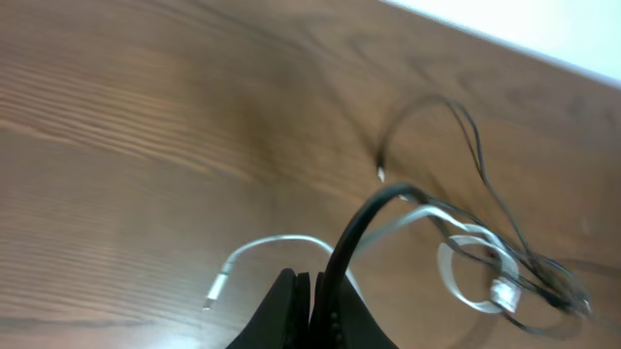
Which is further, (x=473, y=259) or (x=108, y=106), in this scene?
(x=473, y=259)

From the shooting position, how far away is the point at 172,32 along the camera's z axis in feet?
1.393

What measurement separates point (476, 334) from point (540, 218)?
0.224 meters

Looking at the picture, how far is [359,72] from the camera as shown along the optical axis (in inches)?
19.14

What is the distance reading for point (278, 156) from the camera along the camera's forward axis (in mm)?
427

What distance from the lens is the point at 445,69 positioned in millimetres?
531

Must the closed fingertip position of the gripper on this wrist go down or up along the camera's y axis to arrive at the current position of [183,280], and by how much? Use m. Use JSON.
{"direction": "down", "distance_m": 0.091}

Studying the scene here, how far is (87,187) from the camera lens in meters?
0.362

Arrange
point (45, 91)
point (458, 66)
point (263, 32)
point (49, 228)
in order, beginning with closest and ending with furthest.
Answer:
point (49, 228), point (45, 91), point (263, 32), point (458, 66)

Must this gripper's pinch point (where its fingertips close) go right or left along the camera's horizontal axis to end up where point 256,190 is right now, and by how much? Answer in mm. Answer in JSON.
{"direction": "left", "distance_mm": 72}

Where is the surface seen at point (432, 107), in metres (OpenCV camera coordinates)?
(0.193, -0.110, 0.508)

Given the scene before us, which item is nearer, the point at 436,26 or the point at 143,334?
the point at 143,334

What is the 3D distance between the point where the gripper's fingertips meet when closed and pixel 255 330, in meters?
0.036

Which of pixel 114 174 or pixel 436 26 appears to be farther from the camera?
pixel 436 26

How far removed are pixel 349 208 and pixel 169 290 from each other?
24.6cm

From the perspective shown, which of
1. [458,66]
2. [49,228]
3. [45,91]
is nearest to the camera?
[49,228]

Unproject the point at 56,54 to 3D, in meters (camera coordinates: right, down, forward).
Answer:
(-0.314, -0.148, 0.382)

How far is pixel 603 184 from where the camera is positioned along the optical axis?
0.570 meters

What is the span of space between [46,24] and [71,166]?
0.184 m

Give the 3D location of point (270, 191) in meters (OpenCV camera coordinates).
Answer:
(-0.056, 0.022, 0.415)

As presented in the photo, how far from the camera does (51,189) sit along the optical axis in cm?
35.3

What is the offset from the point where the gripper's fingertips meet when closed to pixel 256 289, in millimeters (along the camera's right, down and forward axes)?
(-68, 107, 292)

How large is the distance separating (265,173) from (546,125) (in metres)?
0.515

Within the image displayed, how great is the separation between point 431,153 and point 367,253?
0.616ft

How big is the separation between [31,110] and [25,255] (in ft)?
0.545

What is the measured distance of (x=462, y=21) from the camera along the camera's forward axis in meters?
0.544

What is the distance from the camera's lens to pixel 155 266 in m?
0.364
